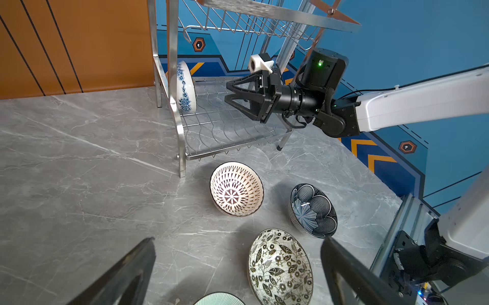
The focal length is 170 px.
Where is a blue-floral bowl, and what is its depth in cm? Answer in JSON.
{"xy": [186, 89], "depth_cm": 39.1}
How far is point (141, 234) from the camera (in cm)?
29.6
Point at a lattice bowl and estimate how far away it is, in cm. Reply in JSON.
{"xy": [235, 188], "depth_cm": 39.3}
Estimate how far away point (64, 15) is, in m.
0.355
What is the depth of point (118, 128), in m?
0.411
